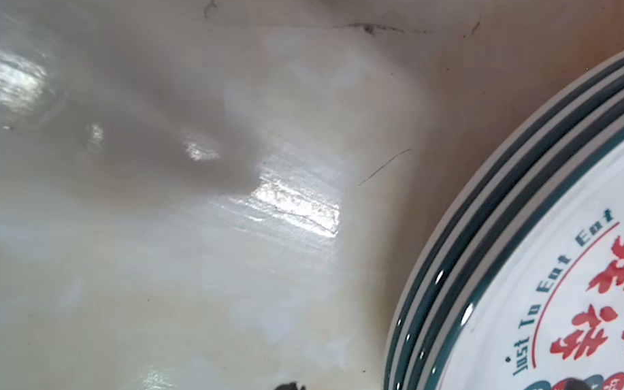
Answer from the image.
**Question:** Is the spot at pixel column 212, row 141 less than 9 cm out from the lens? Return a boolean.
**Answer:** false

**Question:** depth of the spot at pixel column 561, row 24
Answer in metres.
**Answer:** About 0.120 m.

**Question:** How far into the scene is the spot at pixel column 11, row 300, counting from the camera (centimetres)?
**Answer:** 13.2 cm or so.

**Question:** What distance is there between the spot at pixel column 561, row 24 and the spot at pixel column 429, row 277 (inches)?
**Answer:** Best guess: 3.1 in.

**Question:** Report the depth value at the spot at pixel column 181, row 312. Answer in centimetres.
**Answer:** I'd say 14.5 cm.

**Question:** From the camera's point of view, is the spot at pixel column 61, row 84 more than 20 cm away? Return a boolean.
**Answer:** false

